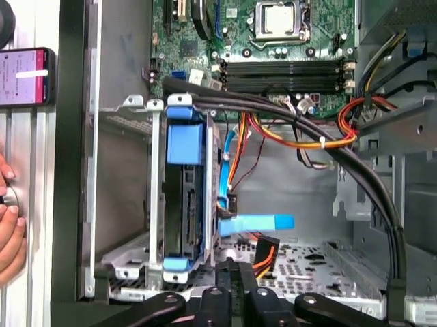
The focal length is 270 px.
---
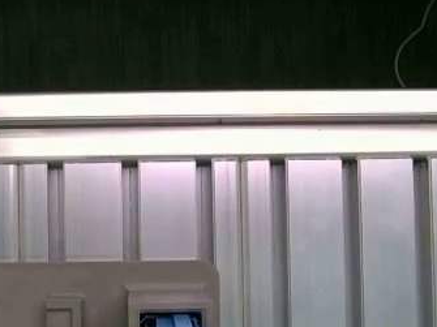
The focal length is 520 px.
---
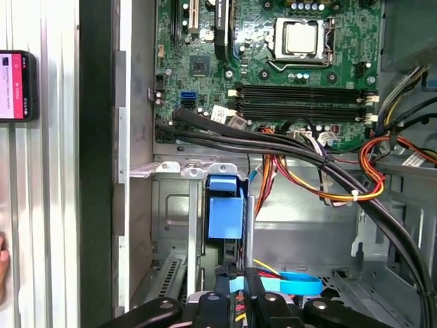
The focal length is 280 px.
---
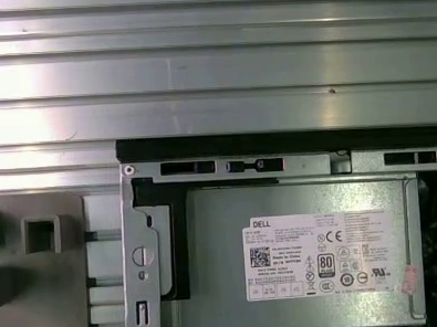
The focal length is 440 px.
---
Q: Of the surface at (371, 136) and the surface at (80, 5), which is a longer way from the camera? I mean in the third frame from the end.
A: From the camera's viewpoint, the farther of the surface at (371, 136) and the surface at (80, 5) is the surface at (80, 5).
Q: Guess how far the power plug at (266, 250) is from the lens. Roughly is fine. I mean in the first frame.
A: From where the picture was taken, the power plug at (266, 250) is about 19 cm away.
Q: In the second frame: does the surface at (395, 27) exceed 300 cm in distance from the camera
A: no
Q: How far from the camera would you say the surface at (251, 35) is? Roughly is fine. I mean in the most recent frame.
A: Looking through the camera, the surface at (251, 35) is about 40 cm away.
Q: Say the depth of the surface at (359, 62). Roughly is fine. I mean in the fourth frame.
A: The distance from the camera to the surface at (359, 62) is 41 cm.
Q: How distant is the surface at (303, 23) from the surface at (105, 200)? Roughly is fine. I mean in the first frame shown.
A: From the surface at (105, 200) to the surface at (303, 23) it is 29 cm.
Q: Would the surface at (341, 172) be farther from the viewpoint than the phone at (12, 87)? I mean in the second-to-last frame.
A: no
